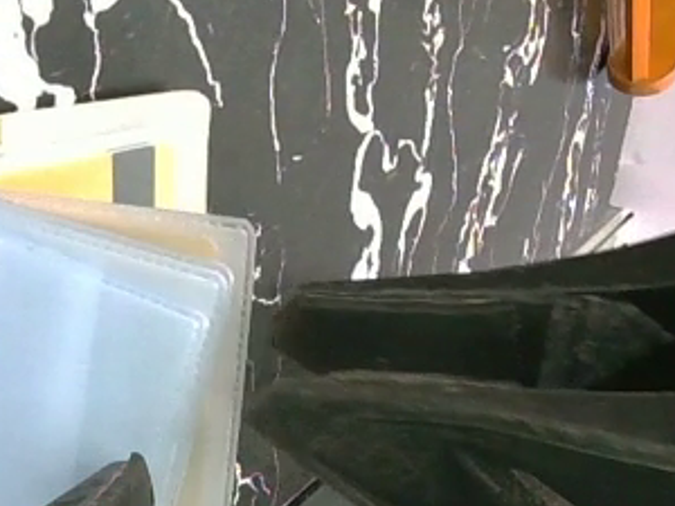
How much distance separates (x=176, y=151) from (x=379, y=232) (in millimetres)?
135

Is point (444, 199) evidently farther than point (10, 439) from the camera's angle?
Yes

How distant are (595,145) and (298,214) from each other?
1.147 ft

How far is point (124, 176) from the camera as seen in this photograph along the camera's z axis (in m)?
0.195

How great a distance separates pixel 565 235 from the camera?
0.577 metres

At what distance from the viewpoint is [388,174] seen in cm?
32.7

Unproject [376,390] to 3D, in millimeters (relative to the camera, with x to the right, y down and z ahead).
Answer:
(7, 24, 149)

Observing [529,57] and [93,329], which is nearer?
[93,329]

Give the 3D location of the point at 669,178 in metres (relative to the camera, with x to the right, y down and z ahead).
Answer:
(0.254, -0.055, 0.690)

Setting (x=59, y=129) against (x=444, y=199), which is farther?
(x=444, y=199)

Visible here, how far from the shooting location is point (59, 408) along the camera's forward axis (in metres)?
0.142

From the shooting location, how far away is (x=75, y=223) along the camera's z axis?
0.143 m

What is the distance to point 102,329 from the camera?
0.463 ft

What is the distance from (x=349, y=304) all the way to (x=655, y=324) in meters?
0.059

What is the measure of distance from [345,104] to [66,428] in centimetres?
16.9

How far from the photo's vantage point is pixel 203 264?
14.2 centimetres

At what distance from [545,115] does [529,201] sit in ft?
0.153

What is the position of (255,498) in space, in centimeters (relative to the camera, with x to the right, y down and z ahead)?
(-2.9, 8.6, 30.1)

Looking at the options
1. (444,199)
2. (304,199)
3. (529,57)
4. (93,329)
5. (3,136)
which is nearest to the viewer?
(93,329)

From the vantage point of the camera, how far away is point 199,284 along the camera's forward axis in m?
0.141

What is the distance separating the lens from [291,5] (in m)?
0.248

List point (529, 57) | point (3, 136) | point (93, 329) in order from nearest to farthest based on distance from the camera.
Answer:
1. point (93, 329)
2. point (3, 136)
3. point (529, 57)

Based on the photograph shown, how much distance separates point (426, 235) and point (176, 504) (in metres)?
0.239
